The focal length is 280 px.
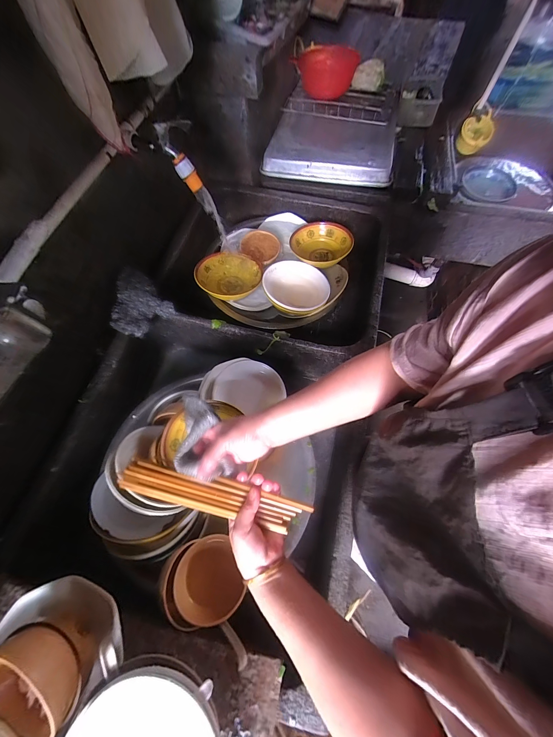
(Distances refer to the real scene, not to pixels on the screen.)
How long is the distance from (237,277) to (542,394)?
0.68m

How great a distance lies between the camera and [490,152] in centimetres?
102.2

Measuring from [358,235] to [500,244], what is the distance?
0.44 m

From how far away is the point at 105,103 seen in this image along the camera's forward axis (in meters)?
0.42

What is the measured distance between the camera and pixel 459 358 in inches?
9.07

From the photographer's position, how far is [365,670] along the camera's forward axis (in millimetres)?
262

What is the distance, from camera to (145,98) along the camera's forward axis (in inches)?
22.48

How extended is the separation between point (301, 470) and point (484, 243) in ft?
3.01

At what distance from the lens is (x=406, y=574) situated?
25.2cm

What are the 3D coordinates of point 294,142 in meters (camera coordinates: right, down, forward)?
(0.055, -0.693, 0.845)

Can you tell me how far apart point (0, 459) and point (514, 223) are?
52.03 inches

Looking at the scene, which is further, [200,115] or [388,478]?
[200,115]

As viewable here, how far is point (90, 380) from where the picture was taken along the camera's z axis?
1.889ft

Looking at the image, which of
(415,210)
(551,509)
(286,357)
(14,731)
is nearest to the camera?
(551,509)

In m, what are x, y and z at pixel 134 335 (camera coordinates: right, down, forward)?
(-0.311, -0.072, 0.603)

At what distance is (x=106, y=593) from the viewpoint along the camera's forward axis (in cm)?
38.7

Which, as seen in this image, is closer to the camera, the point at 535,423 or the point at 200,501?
the point at 535,423

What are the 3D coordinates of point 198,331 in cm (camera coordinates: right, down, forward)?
(-19.6, -9.3, 69.0)

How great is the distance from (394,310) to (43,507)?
184.4cm

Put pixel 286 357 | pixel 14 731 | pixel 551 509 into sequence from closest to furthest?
pixel 551 509 < pixel 14 731 < pixel 286 357

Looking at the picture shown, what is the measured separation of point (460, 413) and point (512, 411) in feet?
0.11

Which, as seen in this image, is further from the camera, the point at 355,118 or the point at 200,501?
the point at 355,118

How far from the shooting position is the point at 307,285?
0.76 metres
